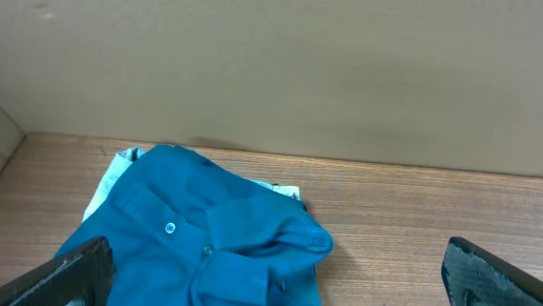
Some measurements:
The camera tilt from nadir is 32 degrees.
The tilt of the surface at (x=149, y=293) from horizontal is 8 degrees.
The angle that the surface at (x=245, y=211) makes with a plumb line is 73 degrees.
